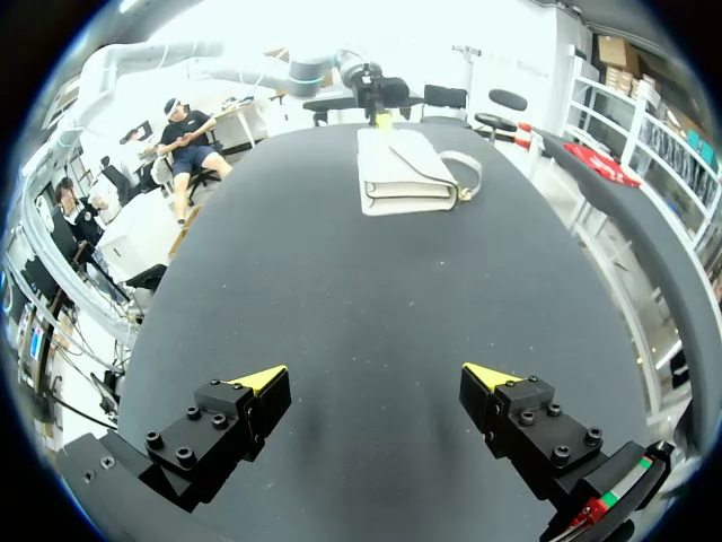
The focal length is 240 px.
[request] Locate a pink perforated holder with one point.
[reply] I'd need a view that shows the pink perforated holder, and this one doesn't.
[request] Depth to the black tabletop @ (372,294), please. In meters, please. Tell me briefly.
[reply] 0.24 m, roughly.
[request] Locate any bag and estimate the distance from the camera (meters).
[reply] (406,169), 0.30 m
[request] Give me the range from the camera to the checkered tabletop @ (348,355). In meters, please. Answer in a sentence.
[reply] I don't see any checkered tabletop in this image.
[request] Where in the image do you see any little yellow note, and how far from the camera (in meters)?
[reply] I don't see any little yellow note in this image.
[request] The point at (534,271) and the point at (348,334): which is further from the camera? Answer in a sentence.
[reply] The point at (534,271), it's more distant.
